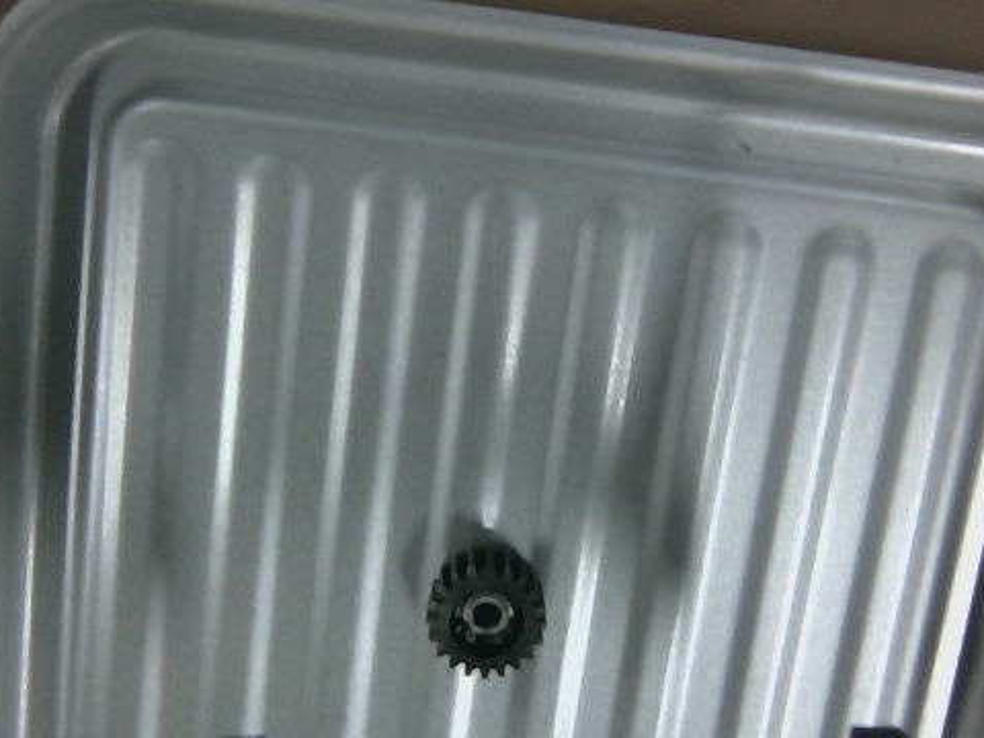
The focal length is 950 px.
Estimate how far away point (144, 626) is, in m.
0.183
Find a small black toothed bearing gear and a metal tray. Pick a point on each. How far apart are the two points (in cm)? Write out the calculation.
Small black toothed bearing gear: at (484, 603), depth: about 17.2 cm
Metal tray: at (339, 277), depth: about 17.1 cm
Gap in the image plane: about 6.4 cm
Depth gap = 17.2 - 17.1 = 0.1 cm
Straight-line distance = sqrt(gap in the image plane^2 + depth gap^2) = sqrt(6.4^2 + 0.1^2) = 6.4 cm
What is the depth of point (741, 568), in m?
0.179
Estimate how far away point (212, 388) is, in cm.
17.5
